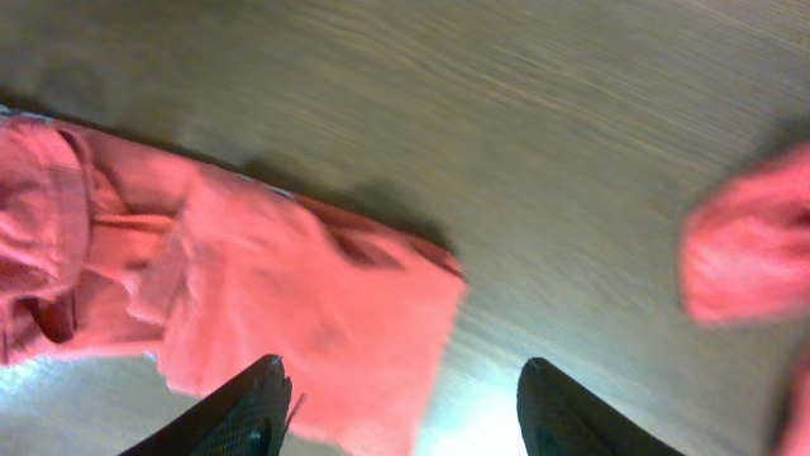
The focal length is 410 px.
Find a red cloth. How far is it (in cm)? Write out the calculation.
Pixel: (190, 266)
Endpoints: (185, 392), (241, 176)
Size in the image = √((241 - 185)² + (392 - 176)²) = 223 px
True size ≈ 14.6 cm
Depth = focal length · true size / size in the image = 410 · 14.6 / 223 = 26.8 cm
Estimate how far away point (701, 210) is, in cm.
27.8
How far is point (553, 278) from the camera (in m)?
0.286
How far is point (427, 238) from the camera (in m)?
0.287
